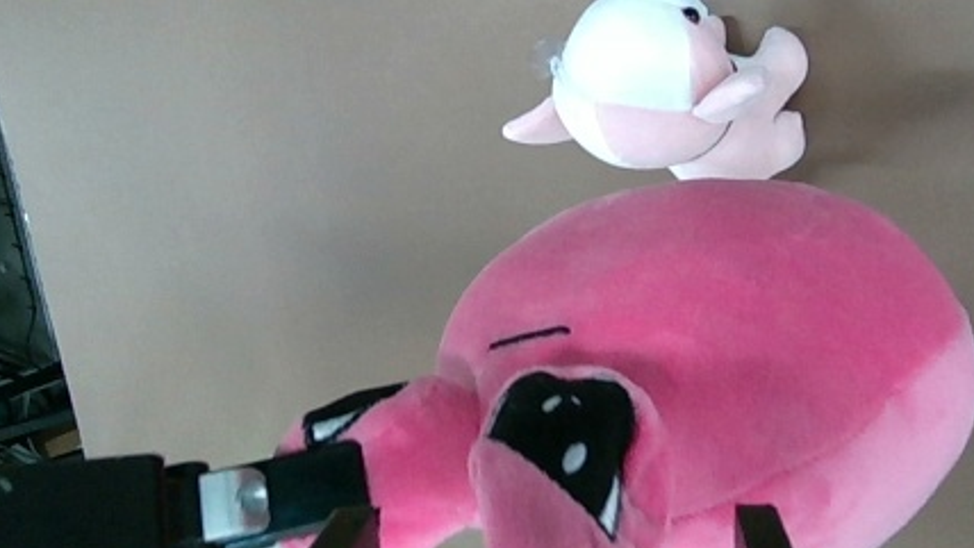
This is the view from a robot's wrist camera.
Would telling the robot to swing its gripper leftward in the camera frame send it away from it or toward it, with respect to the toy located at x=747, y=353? away from it
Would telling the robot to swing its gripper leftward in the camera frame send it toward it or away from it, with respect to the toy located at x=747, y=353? away from it
